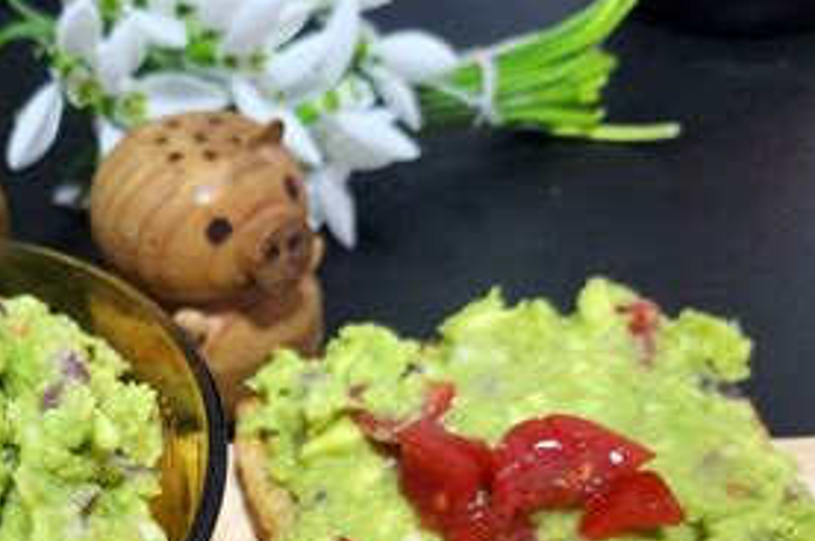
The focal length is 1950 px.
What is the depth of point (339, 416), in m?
0.39
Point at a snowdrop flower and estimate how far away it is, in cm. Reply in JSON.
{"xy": [36, 124], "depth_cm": 47.8}
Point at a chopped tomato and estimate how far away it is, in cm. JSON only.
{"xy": [560, 463], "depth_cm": 36.4}
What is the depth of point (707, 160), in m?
0.55
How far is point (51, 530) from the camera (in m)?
0.32
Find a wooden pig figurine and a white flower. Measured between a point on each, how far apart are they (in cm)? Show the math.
Wooden pig figurine: at (216, 236), depth ≈ 40.3 cm
White flower: at (275, 113), depth ≈ 47.1 cm
Offset across the image ≈ 4.3 cm
Depth offset = 47.1 - 40.3 = 6.8 cm
Distance = √(offset across the image² + depth offset²) = √(4.3² + 6.8²) = 8.0 cm
